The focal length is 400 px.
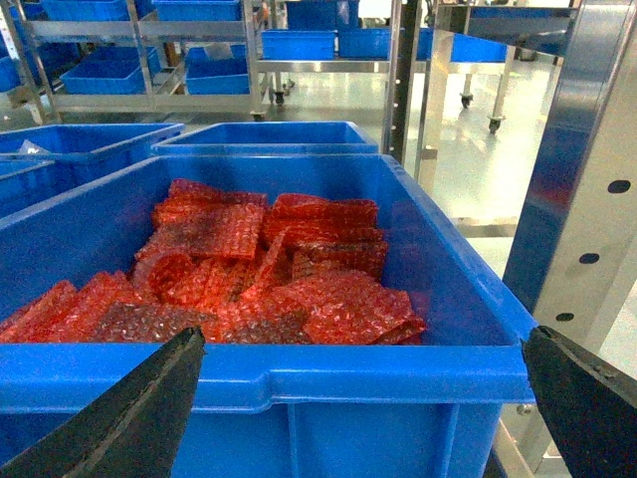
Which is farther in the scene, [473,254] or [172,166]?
[172,166]

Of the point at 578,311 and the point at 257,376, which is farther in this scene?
the point at 578,311

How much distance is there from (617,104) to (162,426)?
0.247 meters

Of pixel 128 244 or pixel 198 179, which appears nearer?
pixel 128 244

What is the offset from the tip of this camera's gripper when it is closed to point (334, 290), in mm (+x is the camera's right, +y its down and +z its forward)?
(-1, 12, 227)

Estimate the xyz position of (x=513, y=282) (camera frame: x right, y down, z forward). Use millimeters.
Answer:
(145, 27, 307)

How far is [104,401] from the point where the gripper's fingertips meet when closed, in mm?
57

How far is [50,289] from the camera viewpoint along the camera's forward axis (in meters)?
0.339

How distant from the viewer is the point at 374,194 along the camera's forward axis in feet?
1.917

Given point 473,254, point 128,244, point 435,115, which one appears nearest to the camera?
point 473,254

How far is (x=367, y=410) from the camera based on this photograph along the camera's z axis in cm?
16.4

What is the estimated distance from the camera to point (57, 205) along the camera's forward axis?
355mm

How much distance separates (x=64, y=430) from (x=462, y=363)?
13.1 cm

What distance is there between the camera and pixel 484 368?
0.151m

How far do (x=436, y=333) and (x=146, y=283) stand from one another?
0.257 m

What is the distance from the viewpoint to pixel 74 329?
26.5 cm

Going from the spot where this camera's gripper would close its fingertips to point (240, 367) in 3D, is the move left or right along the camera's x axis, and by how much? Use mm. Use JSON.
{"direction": "left", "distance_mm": 41}

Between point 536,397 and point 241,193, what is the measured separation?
512 millimetres

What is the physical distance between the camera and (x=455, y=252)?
0.251 metres

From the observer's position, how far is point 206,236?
0.469m

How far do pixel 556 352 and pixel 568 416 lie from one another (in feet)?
0.044

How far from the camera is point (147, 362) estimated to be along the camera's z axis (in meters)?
0.083

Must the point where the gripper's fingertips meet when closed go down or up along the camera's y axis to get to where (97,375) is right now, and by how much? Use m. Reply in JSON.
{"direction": "down", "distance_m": 0.025}

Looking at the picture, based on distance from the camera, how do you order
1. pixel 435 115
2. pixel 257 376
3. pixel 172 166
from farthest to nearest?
pixel 435 115 → pixel 172 166 → pixel 257 376

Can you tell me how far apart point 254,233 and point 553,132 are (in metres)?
0.320

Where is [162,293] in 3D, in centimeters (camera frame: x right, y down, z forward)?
(-14.4, 4.1, 35.6)

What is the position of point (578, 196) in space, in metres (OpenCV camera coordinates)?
(0.149, -0.030, 0.234)
